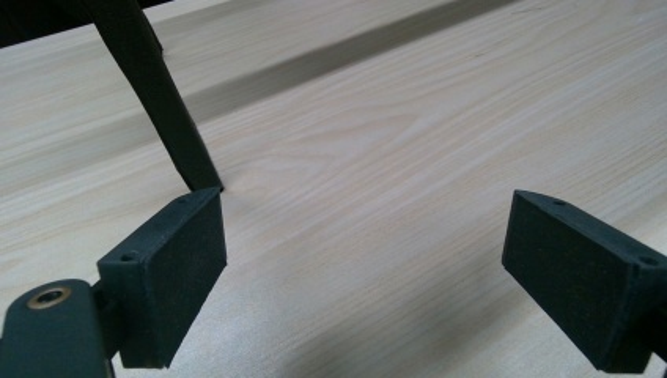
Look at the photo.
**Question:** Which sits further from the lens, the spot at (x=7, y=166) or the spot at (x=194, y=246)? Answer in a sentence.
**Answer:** Looking at the spot at (x=194, y=246) and the spot at (x=7, y=166), the one further back is the spot at (x=7, y=166).

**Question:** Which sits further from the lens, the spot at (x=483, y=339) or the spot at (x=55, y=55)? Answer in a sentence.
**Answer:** Looking at the spot at (x=55, y=55) and the spot at (x=483, y=339), the one further back is the spot at (x=55, y=55).

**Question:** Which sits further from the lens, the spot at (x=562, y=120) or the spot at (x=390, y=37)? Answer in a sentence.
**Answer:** Looking at the spot at (x=390, y=37) and the spot at (x=562, y=120), the one further back is the spot at (x=390, y=37).

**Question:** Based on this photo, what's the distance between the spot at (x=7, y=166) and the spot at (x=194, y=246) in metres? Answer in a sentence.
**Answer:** The vector from the spot at (x=7, y=166) to the spot at (x=194, y=246) has a length of 0.236 m.

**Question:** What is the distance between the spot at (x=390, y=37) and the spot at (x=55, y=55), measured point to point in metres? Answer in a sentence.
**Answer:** The straight-line distance between the spot at (x=390, y=37) and the spot at (x=55, y=55) is 0.334 m.

